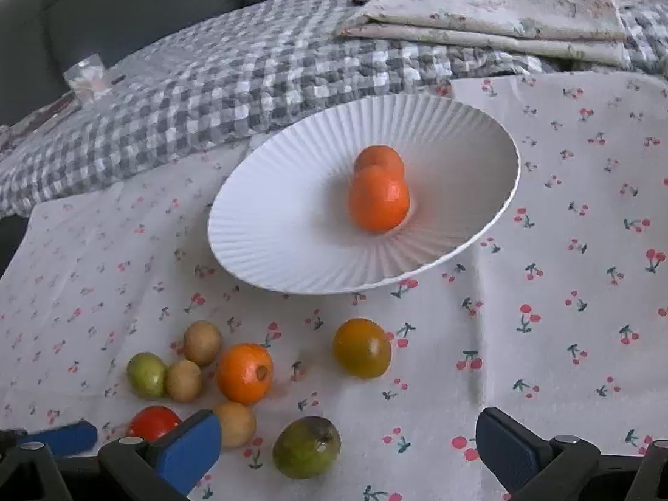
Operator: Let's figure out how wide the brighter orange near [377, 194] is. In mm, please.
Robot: About 39 mm.
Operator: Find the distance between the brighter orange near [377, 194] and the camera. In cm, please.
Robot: About 27.0 cm.
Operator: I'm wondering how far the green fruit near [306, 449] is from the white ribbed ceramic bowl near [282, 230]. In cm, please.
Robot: About 16.6 cm.
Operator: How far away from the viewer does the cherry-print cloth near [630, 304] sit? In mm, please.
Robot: About 208 mm.
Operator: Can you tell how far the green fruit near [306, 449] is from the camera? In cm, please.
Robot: About 19.2 cm.
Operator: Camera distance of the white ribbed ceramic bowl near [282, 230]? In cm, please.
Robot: About 30.8 cm.
